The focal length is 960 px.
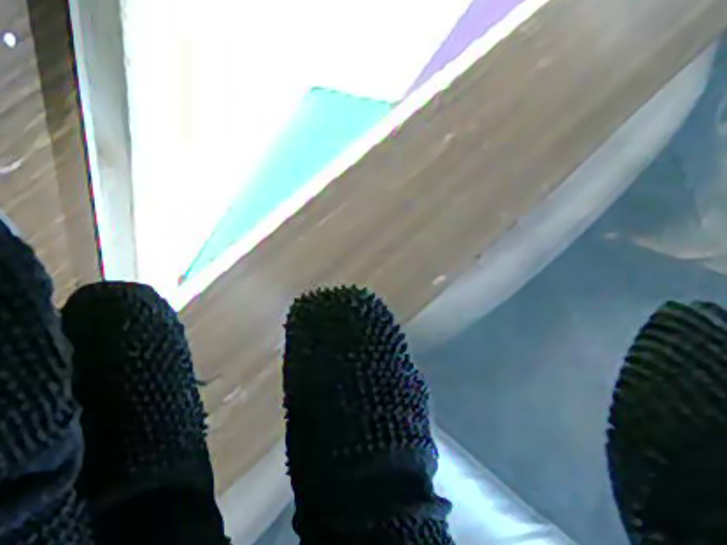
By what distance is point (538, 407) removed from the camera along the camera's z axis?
56.3 cm

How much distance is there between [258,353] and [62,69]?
201 mm

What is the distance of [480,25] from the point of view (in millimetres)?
248

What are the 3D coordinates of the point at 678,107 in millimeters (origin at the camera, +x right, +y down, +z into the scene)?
(208, -110, 742)

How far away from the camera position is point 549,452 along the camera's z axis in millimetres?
547

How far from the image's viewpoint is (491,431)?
21.40 inches

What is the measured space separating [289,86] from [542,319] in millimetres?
441

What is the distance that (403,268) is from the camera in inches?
17.04

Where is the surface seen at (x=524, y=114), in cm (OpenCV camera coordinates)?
(6.0, -6.1, 41.5)

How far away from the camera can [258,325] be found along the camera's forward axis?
0.304 metres

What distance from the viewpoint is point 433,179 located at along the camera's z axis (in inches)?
14.23

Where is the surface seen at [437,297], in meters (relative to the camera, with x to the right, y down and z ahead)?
(0.037, 0.015, 0.561)

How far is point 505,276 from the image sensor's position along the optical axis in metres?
0.611

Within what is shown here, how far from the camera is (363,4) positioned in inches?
7.26
